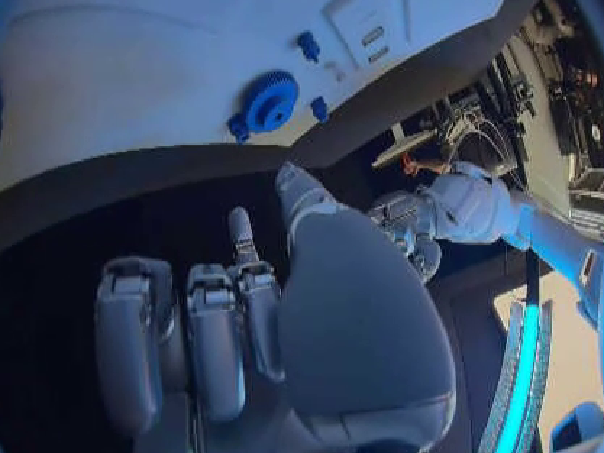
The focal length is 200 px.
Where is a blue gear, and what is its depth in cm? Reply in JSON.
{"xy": [271, 100], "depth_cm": 16.3}
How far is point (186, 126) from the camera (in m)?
0.16
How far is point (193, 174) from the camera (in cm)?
26.9
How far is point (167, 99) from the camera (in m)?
0.11
